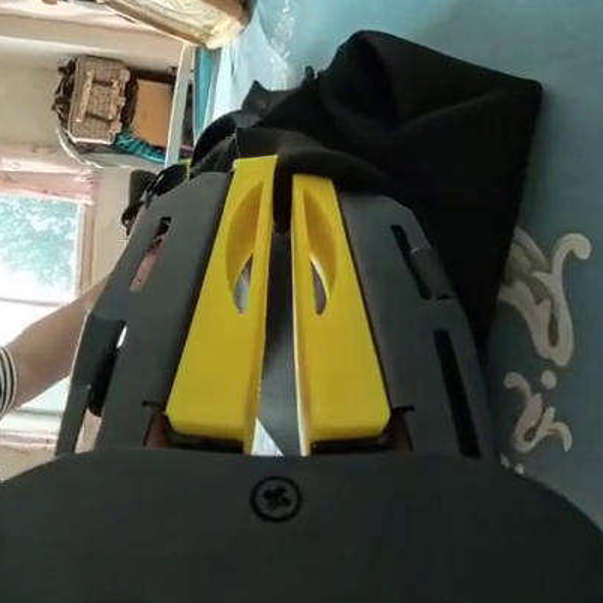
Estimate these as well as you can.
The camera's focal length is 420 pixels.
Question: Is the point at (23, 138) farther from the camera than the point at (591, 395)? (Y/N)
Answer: Y

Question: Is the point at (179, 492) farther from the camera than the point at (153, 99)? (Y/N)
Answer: N

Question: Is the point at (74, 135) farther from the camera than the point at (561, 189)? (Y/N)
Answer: Y

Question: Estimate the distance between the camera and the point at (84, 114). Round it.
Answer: Approximately 1.9 m

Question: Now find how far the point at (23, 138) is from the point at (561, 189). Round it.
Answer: Approximately 3.2 m

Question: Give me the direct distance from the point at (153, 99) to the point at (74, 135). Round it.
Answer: Approximately 0.5 m

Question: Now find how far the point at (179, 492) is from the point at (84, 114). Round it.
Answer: Approximately 2.3 m

